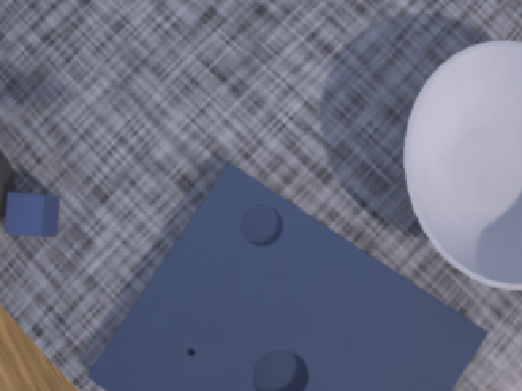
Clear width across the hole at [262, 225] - 2.4 cm
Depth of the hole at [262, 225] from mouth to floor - 0.4 cm
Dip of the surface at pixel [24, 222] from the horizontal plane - 0°
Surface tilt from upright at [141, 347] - 90°
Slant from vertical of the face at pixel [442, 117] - 46°
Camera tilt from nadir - 4°
